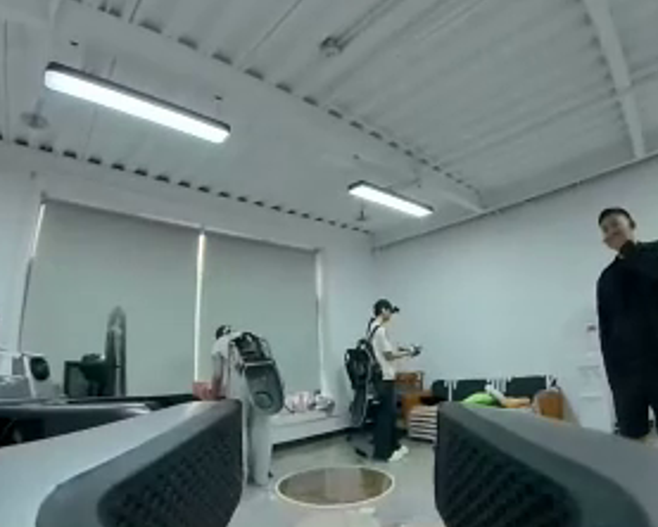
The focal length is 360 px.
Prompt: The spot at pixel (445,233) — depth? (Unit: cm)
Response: 486 cm.

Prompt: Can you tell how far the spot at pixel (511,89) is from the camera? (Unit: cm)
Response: That's 233 cm.

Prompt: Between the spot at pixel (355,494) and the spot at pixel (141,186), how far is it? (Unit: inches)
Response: I get 133 in.

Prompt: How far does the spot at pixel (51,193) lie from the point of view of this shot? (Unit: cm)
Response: 294 cm, roughly.

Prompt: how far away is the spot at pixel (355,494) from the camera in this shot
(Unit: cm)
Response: Close to 189 cm.

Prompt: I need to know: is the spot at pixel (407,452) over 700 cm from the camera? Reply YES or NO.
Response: NO

